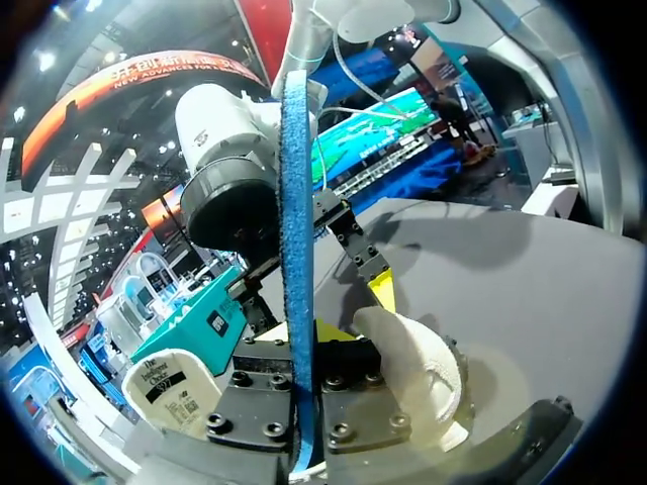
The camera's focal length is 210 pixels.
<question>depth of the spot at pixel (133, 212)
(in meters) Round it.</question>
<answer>4.91 meters</answer>
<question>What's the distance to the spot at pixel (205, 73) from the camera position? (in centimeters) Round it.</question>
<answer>302 centimeters</answer>
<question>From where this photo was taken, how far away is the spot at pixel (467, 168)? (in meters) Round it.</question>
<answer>2.58 meters</answer>
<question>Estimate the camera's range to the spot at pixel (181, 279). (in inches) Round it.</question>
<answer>195 inches</answer>
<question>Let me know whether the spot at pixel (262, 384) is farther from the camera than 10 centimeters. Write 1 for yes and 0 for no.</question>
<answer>0</answer>
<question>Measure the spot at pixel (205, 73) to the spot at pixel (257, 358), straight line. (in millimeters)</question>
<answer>5218 millimeters</answer>
